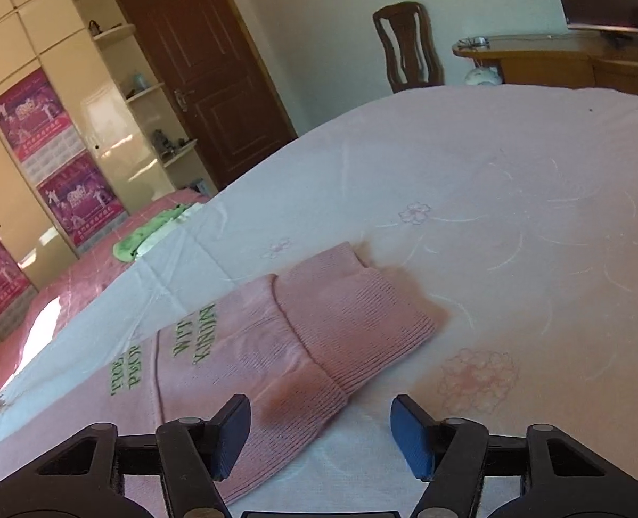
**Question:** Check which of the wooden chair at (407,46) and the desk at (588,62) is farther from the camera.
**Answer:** The wooden chair.

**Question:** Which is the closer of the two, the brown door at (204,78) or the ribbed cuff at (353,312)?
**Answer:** The ribbed cuff.

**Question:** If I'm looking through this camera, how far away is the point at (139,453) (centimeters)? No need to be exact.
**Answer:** Roughly 8 cm.

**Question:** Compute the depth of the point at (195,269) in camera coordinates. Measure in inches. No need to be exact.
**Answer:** Roughly 13 in.

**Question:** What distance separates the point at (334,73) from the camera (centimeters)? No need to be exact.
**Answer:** Roughly 264 cm.

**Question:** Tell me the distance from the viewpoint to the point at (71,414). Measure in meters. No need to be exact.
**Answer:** Roughly 0.24 m.

